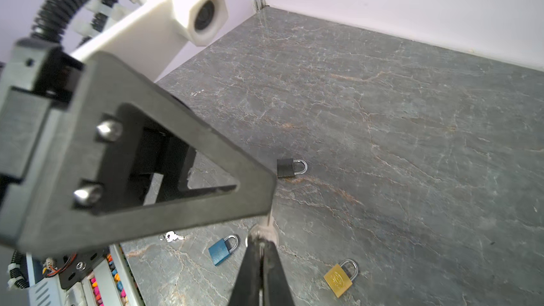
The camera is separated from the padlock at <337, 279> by 259 mm.
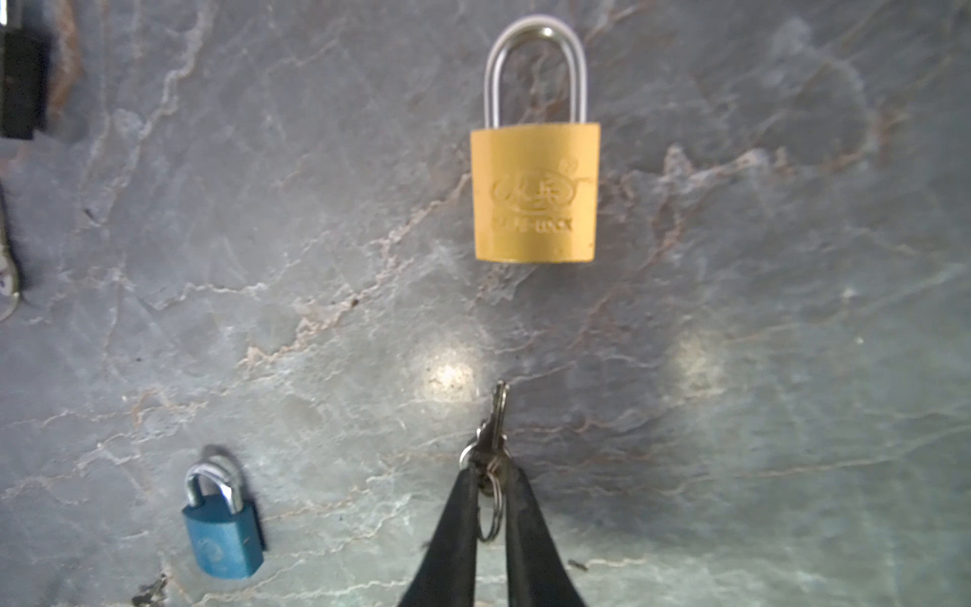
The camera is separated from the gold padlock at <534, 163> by 64 mm.
